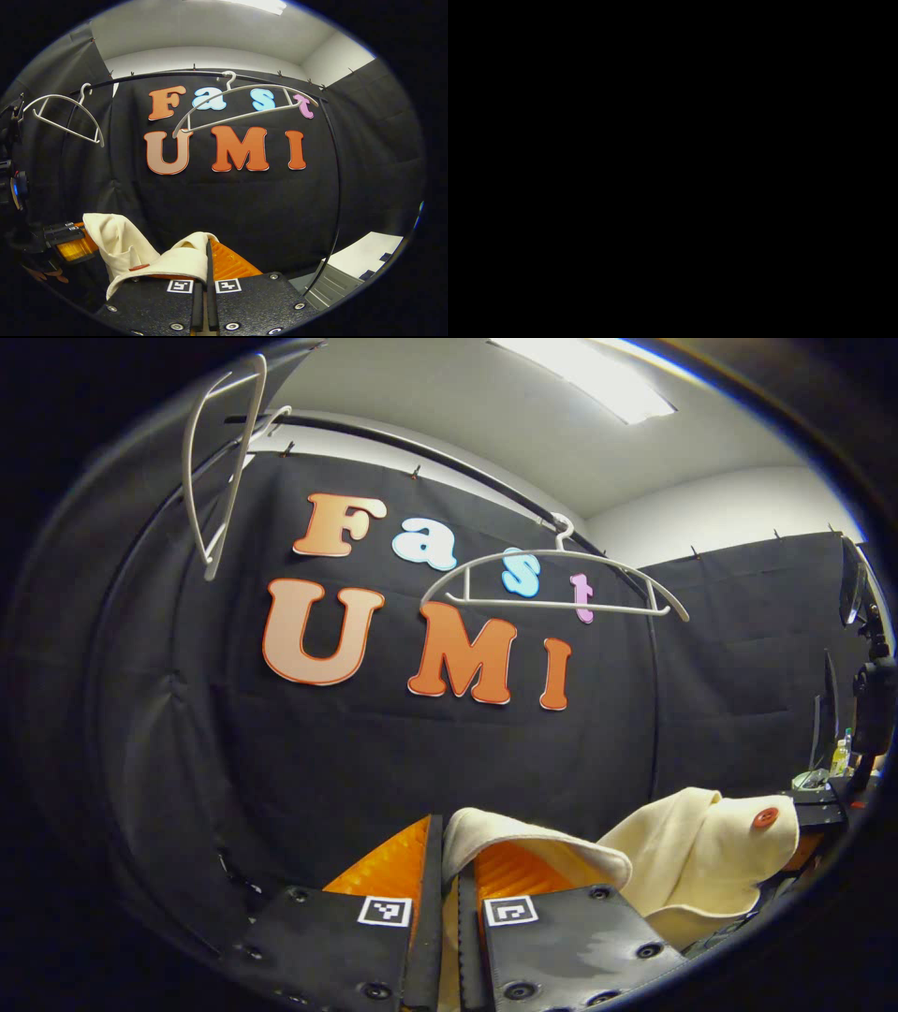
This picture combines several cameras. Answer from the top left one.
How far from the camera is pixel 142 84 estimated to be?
0.938m

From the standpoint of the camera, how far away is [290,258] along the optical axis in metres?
0.823

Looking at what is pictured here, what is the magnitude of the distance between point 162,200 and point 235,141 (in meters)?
0.637

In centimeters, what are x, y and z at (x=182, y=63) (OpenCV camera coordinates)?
(-34.2, -115.9, 106.1)

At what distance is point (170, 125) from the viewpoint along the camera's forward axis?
0.902 meters

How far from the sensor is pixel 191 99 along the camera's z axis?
962 mm

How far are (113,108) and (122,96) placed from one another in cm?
16.4

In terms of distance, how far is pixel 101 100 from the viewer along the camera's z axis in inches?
29.48

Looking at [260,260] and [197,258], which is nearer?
[197,258]

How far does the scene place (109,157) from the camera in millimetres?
762

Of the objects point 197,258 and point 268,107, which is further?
point 268,107

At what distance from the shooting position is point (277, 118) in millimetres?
1020

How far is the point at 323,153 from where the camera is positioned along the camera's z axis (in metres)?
1.016

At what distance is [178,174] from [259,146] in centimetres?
56.1

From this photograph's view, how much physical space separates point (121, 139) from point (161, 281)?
105.7 cm

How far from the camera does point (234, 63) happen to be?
1.124 meters

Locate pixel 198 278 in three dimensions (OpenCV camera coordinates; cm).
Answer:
(-1.2, 7.9, 6.9)

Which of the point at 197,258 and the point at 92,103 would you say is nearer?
the point at 197,258

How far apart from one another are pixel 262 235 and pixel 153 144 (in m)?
0.973

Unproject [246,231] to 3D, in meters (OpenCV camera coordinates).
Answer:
(0.149, 0.442, 0.839)

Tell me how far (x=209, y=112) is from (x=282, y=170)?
2.171 feet
